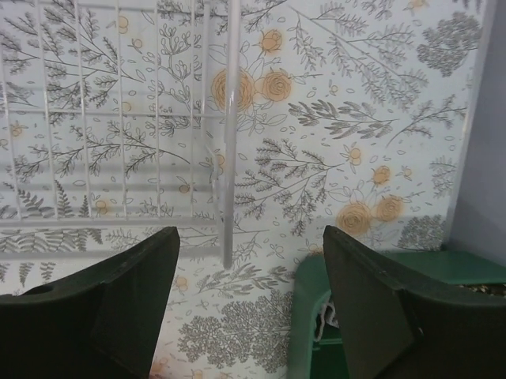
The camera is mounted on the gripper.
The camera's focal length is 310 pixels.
Along the line the hand is pointing, how far ahead of the fingertips does the dish rack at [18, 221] lie? Answer in a sentence.
=> Depth-wise, along the approach, the dish rack lies in front of the fingers by 8.0 centimeters.
Is the dish rack located on the left relative to the gripper in this image?
=> yes
